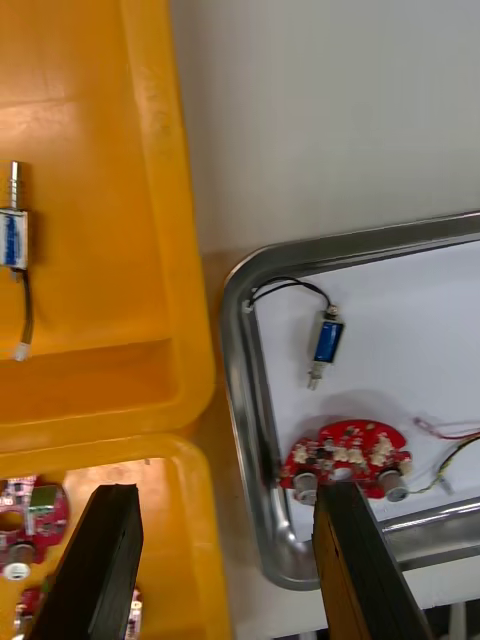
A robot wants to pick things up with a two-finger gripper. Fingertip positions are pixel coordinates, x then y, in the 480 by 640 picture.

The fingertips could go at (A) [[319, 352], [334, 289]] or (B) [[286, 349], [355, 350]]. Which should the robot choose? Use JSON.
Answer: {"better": "B", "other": "finger_hits_object"}

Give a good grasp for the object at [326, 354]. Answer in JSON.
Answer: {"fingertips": [[293, 343], [349, 346]]}

